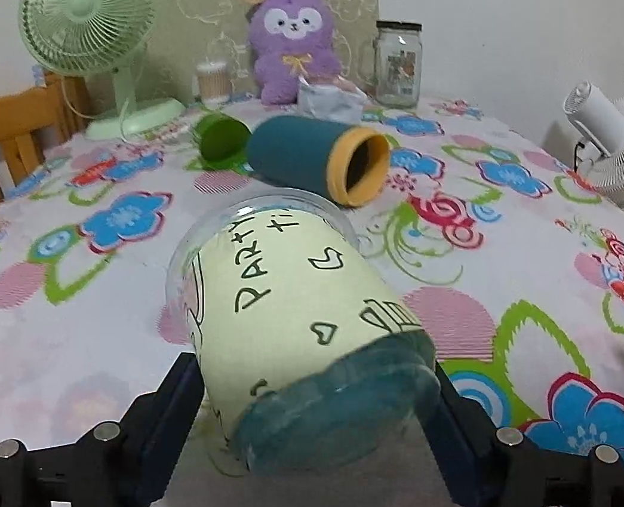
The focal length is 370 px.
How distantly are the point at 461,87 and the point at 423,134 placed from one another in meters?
0.347

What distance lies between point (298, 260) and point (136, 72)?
564mm

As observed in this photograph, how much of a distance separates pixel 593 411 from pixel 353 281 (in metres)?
0.147

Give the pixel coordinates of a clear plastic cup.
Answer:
[295, 312]

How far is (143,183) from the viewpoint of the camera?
33.0 cm

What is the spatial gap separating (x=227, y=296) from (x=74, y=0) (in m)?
0.482

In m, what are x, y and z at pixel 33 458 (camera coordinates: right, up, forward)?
(-0.066, -0.048, 0.058)

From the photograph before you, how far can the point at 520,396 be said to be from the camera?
140 mm

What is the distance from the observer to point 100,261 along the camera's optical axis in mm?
229

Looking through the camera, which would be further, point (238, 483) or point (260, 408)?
point (238, 483)

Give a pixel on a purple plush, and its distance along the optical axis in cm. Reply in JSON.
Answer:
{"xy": [292, 49], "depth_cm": 50.4}

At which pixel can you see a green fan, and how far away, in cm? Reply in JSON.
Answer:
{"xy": [92, 20], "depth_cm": 33.6}

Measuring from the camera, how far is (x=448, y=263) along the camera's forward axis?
22.0 centimetres

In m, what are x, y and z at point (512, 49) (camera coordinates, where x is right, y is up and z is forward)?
(0.429, 0.437, 0.610)

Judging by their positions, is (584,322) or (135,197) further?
(135,197)

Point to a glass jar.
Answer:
[398, 63]

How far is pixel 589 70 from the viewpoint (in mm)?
630

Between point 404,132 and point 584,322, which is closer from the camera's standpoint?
point 584,322

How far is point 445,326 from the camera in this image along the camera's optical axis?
0.178 metres

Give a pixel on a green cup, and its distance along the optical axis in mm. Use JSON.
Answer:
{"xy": [221, 139], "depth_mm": 337}

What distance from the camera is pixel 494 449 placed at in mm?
68

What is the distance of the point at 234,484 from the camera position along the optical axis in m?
0.115

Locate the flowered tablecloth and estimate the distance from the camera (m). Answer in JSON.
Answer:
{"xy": [62, 312], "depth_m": 0.188}
